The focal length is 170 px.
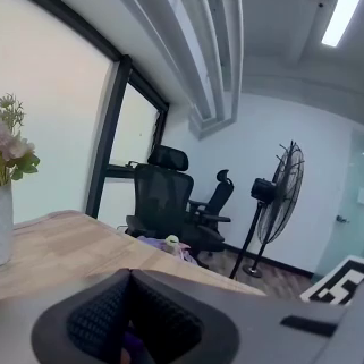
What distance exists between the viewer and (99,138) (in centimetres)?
112.0

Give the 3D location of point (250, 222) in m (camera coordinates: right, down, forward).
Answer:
(1.109, 0.639, 2.779)

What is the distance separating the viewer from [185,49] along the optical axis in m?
1.287

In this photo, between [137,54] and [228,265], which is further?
[228,265]

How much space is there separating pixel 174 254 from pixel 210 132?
2.331 meters

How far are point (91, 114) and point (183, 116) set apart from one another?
4.030 feet

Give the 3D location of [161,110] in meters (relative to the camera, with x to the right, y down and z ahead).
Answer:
(-0.210, -0.843, 1.939)

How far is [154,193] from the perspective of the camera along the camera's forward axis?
133.7 centimetres

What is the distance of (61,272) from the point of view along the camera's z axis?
275 mm

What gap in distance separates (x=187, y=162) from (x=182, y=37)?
102.1cm

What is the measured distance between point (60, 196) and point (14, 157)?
914 millimetres

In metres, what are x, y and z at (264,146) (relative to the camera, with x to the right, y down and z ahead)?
(1.325, -0.546, 2.736)

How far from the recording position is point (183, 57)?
4.604 feet

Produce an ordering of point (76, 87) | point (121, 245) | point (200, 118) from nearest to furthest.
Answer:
1. point (121, 245)
2. point (76, 87)
3. point (200, 118)

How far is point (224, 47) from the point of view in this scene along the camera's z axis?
100.53 inches

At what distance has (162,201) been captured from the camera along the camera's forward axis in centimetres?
138.1

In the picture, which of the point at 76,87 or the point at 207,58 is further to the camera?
the point at 207,58

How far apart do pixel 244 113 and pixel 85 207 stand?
2.759 metres

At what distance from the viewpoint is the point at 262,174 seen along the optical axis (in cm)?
274.2

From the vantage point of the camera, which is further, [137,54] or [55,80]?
[137,54]

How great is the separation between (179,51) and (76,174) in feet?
4.448

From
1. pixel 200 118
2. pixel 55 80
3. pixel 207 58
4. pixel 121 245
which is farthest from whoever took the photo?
pixel 200 118

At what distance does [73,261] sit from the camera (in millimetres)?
328
